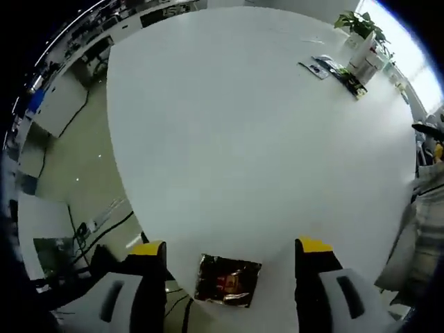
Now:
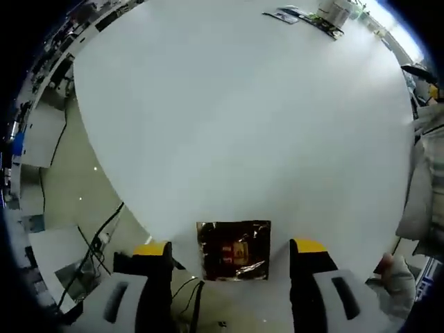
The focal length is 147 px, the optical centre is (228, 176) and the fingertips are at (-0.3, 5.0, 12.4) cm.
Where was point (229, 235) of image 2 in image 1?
[225, 268]
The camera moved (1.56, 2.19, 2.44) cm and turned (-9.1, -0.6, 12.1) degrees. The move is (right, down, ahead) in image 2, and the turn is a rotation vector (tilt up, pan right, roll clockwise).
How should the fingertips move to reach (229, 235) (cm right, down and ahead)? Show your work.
Same point in image 1: (225, 268)
Lens distortion: too large to triangulate
Depth ≈ 12.2 cm
Right of the camera ≈ 0.1 cm
Down from the camera ≈ 5.2 cm
Offset = (right, down, depth) − fingertips = (0.1, 5.2, 12.2) − (-0.3, 5.0, 12.4) = (0.4, 0.2, -0.2) cm
Would the fingertips close on that exact spot? yes
